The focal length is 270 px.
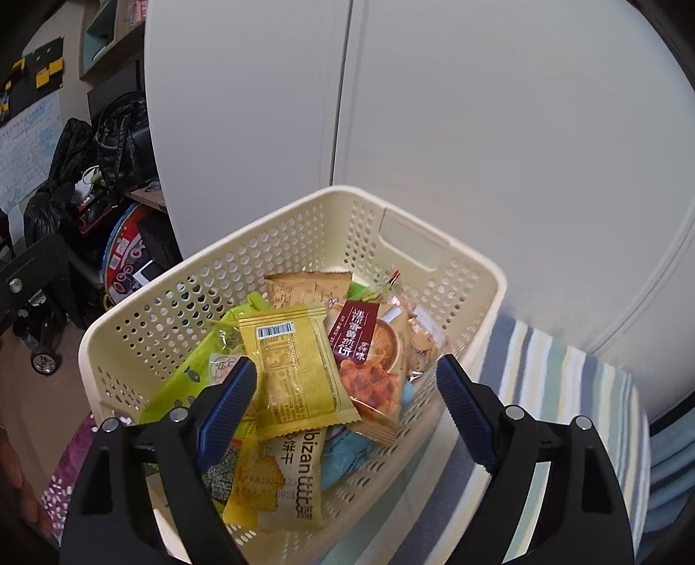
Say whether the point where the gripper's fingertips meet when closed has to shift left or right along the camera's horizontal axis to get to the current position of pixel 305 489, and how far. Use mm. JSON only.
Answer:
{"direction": "left", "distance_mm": 21}

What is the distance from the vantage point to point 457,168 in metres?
0.235

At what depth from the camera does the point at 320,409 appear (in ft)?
0.418

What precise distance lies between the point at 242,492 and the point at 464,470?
7.33 inches

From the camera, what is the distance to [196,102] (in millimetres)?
302

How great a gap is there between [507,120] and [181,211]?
61.9 cm

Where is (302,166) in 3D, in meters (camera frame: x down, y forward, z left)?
(-0.154, 0.315, 0.056)

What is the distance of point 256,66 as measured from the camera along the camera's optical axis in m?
0.236

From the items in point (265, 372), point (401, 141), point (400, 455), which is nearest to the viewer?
point (400, 455)

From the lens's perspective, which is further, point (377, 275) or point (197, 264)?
point (377, 275)

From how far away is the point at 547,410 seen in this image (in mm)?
217

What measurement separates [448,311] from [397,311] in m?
0.094

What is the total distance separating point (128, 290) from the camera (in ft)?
2.494

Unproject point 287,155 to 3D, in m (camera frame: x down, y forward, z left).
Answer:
(-0.171, 0.313, 0.077)

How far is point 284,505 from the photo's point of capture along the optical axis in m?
0.094

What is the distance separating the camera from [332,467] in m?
0.130

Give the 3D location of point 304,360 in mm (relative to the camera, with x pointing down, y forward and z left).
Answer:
(39, 139, 23)

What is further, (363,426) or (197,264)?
(197,264)

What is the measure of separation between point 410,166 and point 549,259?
189 millimetres

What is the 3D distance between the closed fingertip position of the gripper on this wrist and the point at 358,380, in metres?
0.026

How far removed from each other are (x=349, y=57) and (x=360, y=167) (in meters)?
0.132

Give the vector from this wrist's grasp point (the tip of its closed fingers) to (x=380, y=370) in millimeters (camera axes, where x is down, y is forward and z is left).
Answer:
(13, 25, -19)

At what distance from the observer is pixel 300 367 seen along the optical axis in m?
0.137

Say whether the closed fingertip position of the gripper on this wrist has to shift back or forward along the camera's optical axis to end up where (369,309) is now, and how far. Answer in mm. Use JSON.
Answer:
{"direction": "forward", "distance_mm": 68}

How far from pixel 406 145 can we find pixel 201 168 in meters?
0.360

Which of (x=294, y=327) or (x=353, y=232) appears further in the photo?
(x=353, y=232)

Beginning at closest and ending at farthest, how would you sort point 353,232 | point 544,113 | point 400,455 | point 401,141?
point 400,455
point 544,113
point 401,141
point 353,232
